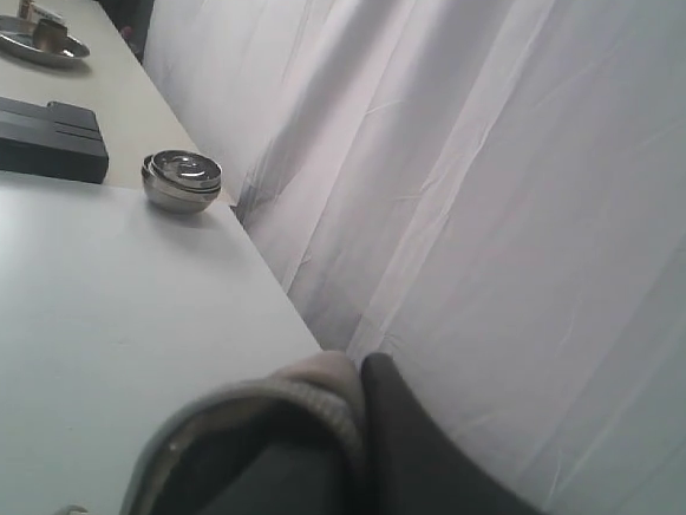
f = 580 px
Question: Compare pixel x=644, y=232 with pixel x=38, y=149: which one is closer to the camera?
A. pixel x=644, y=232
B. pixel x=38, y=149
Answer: A

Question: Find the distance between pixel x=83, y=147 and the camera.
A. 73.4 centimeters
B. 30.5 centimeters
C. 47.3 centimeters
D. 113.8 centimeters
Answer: D

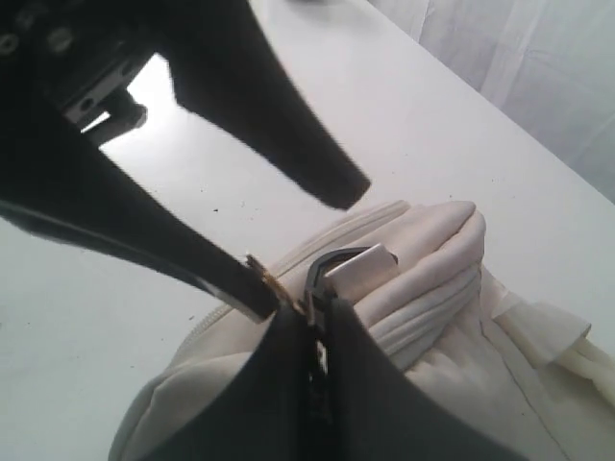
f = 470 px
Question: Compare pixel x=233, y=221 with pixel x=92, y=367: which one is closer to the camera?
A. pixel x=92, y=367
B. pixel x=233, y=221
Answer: A

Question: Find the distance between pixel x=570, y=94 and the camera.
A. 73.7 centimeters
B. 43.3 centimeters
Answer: A

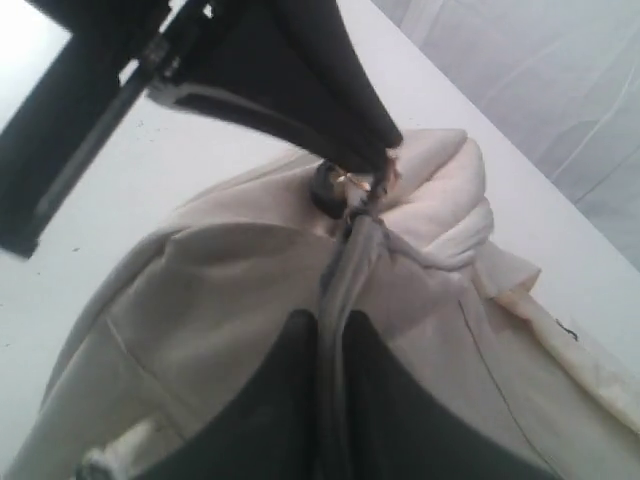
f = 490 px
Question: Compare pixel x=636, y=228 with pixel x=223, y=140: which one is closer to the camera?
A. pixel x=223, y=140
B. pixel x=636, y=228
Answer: A

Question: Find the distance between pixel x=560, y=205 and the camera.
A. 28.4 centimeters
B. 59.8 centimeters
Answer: B

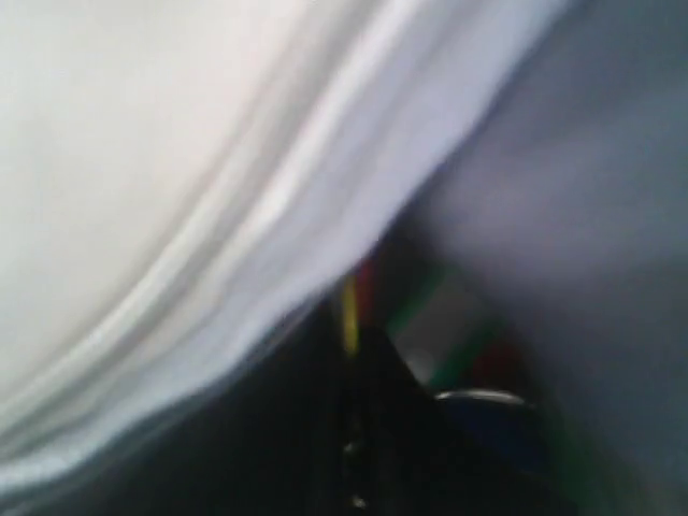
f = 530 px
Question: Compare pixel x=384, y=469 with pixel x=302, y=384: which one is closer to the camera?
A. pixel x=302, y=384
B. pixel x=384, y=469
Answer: B

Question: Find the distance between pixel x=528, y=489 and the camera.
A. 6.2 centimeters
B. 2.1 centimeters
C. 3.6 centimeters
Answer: A

